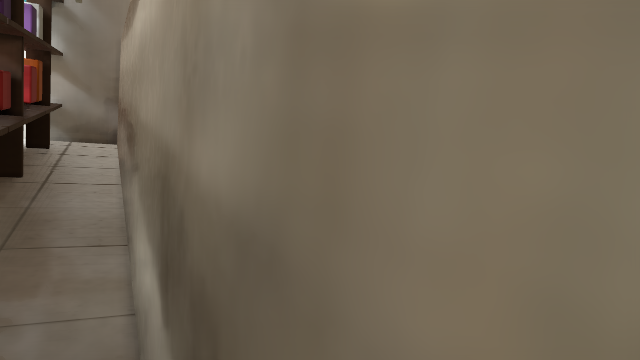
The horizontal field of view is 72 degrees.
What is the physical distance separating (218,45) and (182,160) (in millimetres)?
207

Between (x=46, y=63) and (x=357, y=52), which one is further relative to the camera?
(x=46, y=63)

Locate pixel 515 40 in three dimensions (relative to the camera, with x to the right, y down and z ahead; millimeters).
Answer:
(46, -33, 102)

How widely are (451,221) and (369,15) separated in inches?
3.33

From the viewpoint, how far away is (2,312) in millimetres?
1176

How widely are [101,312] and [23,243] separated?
2.255 ft

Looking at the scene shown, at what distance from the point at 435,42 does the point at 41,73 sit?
441.6 cm

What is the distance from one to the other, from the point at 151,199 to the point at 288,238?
0.76 metres

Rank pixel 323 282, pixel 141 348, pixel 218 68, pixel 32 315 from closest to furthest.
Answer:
pixel 323 282 → pixel 218 68 → pixel 141 348 → pixel 32 315

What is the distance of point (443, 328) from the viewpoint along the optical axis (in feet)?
0.40

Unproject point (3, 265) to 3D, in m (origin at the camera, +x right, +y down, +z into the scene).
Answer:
(-1.057, 0.286, 1.461)

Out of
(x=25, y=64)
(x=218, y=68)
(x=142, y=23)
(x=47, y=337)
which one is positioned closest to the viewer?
(x=218, y=68)

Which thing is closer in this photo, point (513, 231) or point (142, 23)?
point (513, 231)

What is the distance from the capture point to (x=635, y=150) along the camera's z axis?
0.256 ft

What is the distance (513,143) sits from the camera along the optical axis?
0.333 ft

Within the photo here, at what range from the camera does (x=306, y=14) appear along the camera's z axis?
8.37 inches

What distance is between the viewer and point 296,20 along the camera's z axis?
22.4cm

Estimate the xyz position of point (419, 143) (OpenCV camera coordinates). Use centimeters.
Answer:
(3.0, -1.1, 13.2)

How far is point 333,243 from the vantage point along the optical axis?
0.18 metres

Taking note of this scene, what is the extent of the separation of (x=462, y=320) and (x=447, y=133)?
50 millimetres

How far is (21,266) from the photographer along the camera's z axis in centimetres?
146.9

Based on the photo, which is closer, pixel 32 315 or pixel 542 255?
pixel 542 255

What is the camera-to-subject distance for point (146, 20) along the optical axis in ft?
3.99
